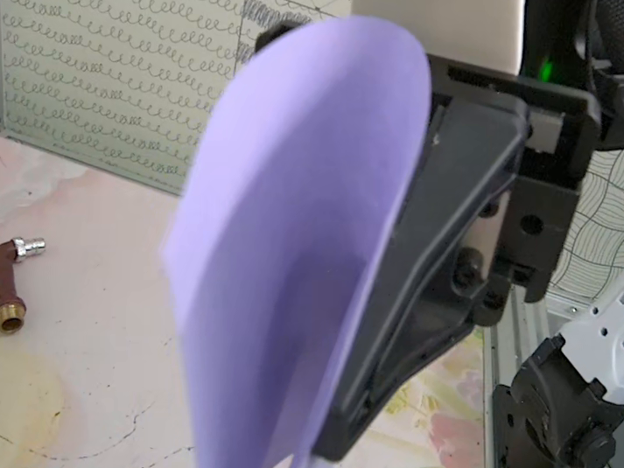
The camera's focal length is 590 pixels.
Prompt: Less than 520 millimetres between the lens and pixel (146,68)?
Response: no

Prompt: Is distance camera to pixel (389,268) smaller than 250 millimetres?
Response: yes

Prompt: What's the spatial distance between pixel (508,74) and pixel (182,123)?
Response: 717 millimetres

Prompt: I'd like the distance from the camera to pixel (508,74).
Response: 161 millimetres

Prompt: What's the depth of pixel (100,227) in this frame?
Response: 726 millimetres

